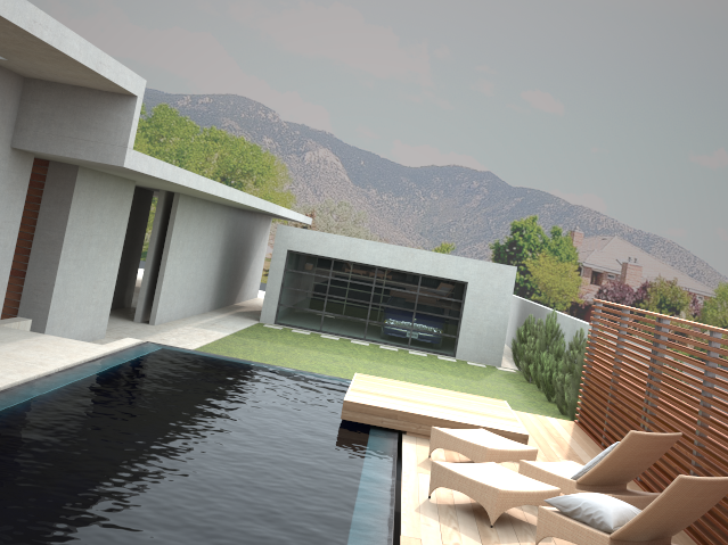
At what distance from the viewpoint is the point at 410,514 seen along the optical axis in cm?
776

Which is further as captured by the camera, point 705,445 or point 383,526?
point 705,445

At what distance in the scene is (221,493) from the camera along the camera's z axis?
741 cm

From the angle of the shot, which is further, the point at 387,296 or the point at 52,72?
the point at 387,296

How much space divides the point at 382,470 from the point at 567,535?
7.41 feet

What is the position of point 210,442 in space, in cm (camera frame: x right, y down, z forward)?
(-134, 146, 898)

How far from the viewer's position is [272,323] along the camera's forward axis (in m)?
28.5

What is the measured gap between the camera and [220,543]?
6.29 meters

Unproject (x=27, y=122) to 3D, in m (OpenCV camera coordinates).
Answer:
(-4.30, -1.92, 12.72)

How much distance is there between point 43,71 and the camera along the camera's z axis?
1171cm

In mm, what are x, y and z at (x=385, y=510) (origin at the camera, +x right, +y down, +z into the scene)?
(160, 1755, 7776)

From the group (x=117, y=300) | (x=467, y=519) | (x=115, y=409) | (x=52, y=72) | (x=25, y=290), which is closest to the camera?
(x=467, y=519)

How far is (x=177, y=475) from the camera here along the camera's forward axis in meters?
7.68

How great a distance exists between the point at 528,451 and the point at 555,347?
40.5 feet

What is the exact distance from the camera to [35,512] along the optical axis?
622 cm

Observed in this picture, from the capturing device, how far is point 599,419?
1303 centimetres

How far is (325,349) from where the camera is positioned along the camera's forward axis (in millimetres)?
24274

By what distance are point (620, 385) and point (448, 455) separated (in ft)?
10.3

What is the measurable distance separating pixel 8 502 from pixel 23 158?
7865 millimetres

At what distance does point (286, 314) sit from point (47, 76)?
55.2 ft

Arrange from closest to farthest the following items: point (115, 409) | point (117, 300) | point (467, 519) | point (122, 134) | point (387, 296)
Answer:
point (467, 519), point (115, 409), point (122, 134), point (117, 300), point (387, 296)

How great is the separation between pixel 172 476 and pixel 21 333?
21.1 ft

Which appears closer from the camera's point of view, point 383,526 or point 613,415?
point 383,526
